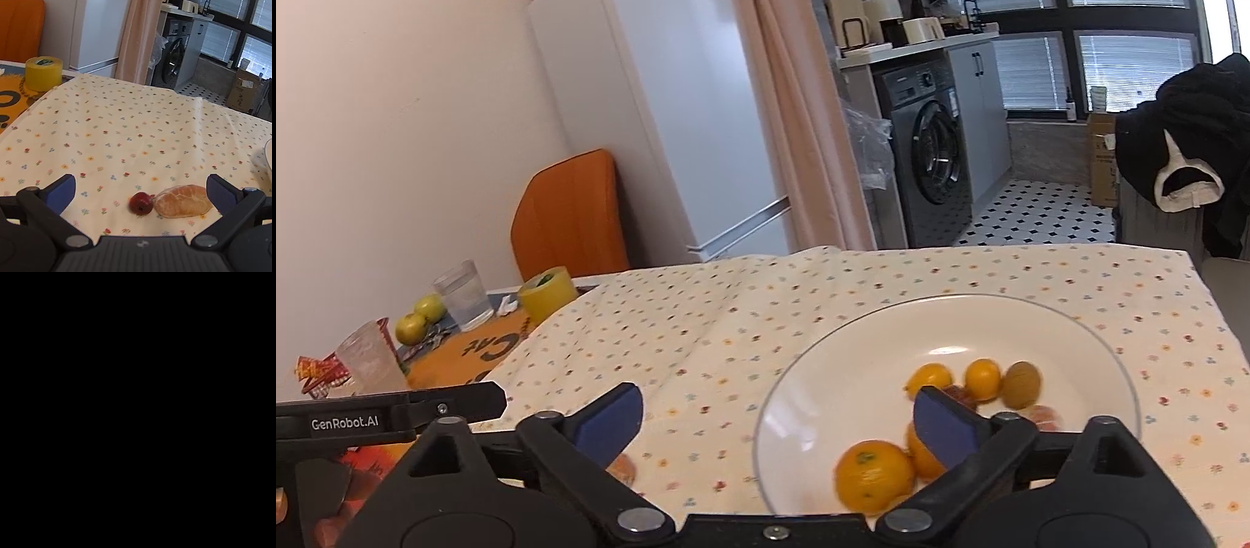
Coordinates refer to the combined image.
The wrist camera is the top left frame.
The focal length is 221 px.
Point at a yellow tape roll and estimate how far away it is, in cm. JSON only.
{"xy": [44, 74], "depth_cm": 38.9}
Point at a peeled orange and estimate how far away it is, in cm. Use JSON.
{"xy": [183, 204], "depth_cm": 23.1}
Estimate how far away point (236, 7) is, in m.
2.305
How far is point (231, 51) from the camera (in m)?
2.559
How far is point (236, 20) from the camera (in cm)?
234.8
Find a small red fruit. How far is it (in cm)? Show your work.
Location: (141, 203)
Edge pixels: (128, 202), (152, 205)
Apparent span = sqrt((152 - 128)**2 + (205 - 202)**2) = 24 px
Physical span ~ 2.5 cm
Distance = focal length * physical span / apparent span = 221 * 2.5 / 24 = 23.0 cm
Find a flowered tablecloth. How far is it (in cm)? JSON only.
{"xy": [121, 134], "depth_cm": 33.7}
